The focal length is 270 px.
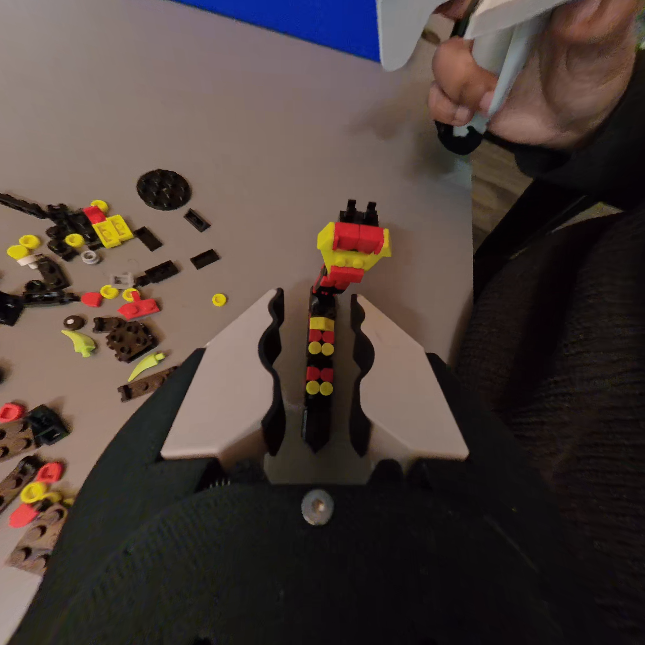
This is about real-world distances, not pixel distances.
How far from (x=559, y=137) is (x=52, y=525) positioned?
0.396 meters

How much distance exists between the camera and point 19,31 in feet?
0.645

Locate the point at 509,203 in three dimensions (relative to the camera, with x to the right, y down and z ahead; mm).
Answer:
(1030, -658, 1491)

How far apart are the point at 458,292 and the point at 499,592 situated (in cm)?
21.5

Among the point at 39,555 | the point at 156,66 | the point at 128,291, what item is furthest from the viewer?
the point at 156,66

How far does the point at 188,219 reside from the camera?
18.0cm

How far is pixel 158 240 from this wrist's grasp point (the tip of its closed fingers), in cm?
11.2

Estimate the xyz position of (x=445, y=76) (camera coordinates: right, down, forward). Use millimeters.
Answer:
(78, -155, 171)

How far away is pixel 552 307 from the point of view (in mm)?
176

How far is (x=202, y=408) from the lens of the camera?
0.240 ft

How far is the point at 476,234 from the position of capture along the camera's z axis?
1.316 m

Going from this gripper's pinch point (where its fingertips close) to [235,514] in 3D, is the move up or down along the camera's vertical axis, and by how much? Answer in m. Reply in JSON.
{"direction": "down", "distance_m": 0.049}

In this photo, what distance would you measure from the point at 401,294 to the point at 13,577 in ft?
0.808

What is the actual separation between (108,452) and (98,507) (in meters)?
0.013

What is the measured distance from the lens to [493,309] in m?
0.203

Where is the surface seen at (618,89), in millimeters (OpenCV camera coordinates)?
(192, -151, 175)

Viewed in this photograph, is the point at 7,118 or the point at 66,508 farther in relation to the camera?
the point at 7,118

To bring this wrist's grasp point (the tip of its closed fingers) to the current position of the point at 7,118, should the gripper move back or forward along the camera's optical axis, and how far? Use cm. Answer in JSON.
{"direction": "forward", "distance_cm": 2.0}

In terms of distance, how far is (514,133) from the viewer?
216 mm

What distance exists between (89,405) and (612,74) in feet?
1.137

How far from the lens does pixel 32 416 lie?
0.125m

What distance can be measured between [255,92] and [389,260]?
193mm

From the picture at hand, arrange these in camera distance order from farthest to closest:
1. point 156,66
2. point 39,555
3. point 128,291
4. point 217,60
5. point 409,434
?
point 217,60 > point 156,66 > point 128,291 > point 39,555 > point 409,434

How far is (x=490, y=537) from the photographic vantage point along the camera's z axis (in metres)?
0.046

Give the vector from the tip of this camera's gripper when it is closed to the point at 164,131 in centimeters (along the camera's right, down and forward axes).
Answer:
(-11.8, -12.8, 4.9)

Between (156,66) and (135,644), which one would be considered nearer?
(135,644)
